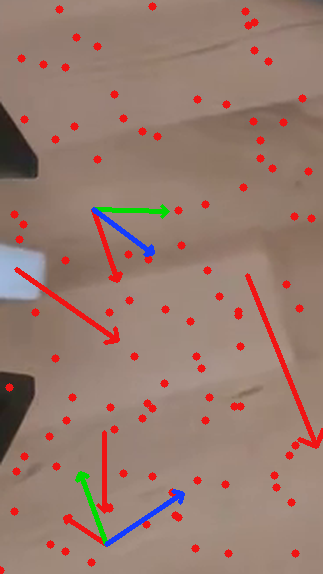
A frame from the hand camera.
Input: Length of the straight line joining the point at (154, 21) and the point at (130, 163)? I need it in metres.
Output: Best guess: 0.057 m.
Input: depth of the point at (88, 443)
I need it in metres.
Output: 0.186 m from the camera.
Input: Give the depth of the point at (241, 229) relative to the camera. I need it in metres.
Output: Close to 0.203 m.
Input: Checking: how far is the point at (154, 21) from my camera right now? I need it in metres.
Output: It's 0.205 m away.
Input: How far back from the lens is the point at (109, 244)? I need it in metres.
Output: Maybe 0.193 m.
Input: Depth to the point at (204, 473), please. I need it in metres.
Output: The depth is 0.193 m.
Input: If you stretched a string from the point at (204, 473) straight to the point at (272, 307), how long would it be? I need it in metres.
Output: That's roughly 0.059 m.
